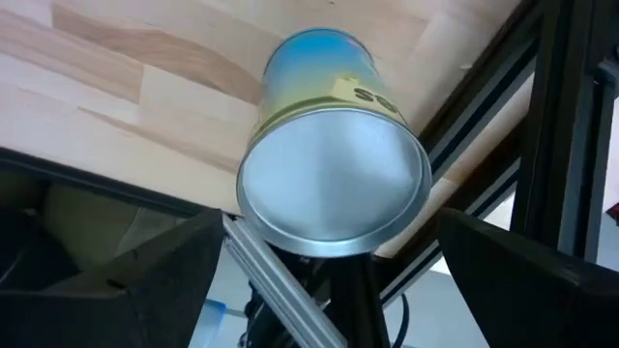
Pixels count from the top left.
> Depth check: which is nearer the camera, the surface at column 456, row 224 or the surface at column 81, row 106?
surface at column 456, row 224
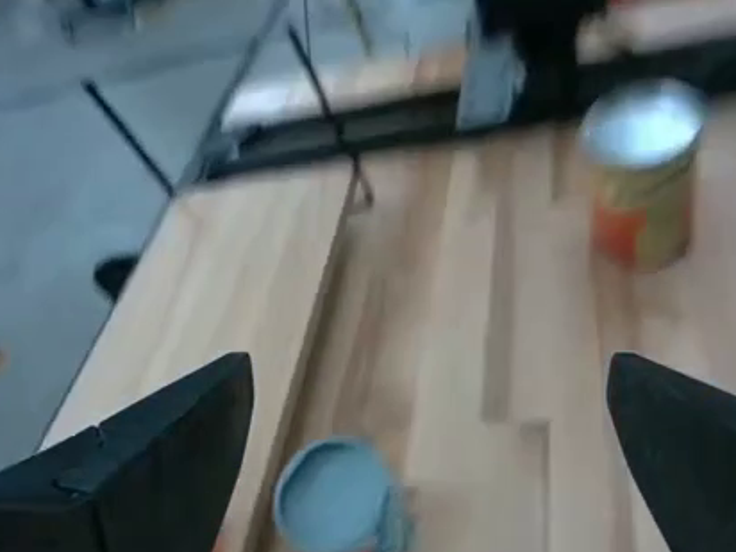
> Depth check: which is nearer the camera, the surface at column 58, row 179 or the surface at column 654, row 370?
surface at column 654, row 370
